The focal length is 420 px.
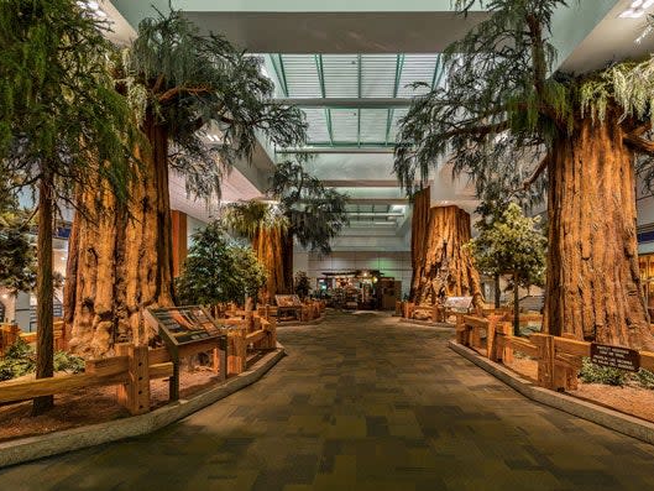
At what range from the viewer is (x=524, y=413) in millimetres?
4137

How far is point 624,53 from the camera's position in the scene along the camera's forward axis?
5523 mm

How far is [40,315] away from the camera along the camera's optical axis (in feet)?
13.4

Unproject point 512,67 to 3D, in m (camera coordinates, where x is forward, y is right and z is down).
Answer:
(5.12, 2.32, -2.22)

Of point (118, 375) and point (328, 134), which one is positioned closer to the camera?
point (118, 375)

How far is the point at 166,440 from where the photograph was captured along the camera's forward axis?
3632mm

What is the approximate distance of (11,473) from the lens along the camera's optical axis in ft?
10.1

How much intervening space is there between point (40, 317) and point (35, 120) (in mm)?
1799

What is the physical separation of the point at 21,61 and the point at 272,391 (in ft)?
13.5

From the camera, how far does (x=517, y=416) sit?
4.07 meters

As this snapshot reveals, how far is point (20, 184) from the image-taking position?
384 cm

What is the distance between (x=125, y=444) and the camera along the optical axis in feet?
11.6

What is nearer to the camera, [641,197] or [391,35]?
[391,35]

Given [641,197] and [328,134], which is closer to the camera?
[641,197]

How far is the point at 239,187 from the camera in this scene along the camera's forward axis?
14.0 meters

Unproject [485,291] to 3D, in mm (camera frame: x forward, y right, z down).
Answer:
(22591, 8709, 2506)

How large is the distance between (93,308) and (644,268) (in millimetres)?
13444

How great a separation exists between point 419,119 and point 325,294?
20687 millimetres

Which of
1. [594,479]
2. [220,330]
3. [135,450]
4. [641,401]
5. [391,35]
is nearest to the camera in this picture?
[594,479]

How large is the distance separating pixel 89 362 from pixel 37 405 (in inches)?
33.1

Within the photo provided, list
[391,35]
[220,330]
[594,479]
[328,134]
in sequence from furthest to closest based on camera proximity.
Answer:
[328,134], [391,35], [220,330], [594,479]

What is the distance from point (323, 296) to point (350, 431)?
22.3m

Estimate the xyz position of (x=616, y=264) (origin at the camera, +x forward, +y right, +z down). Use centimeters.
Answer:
(559, 401, 26)
